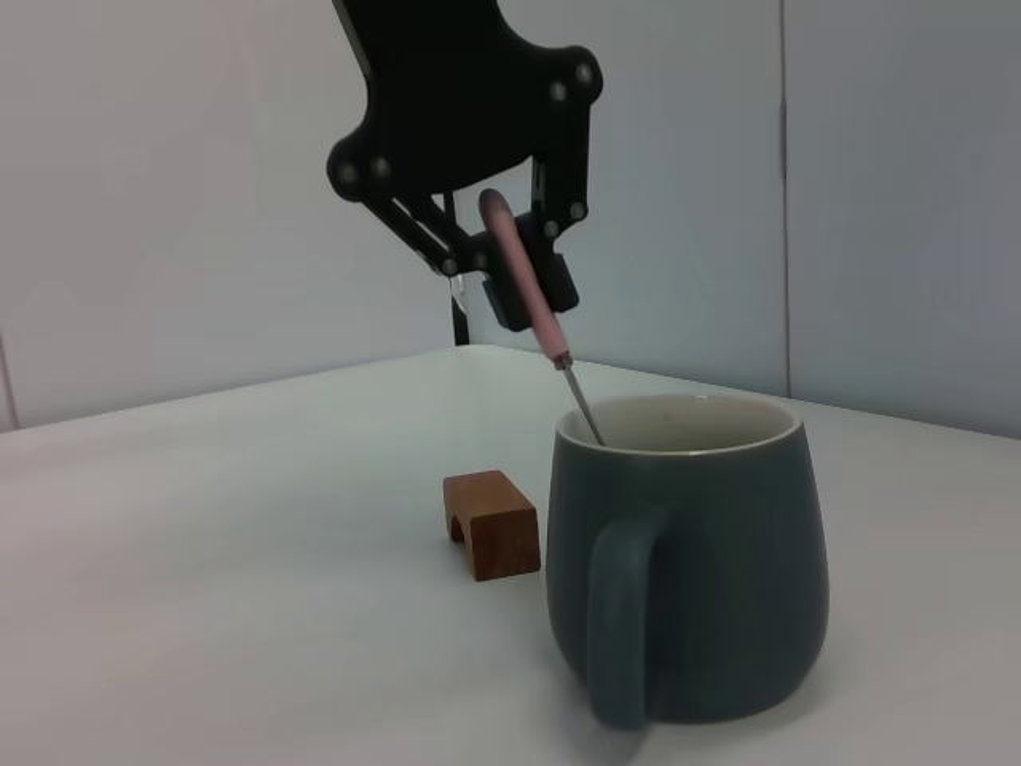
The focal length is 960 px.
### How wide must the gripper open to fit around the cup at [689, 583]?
Roughly 8.7 cm.

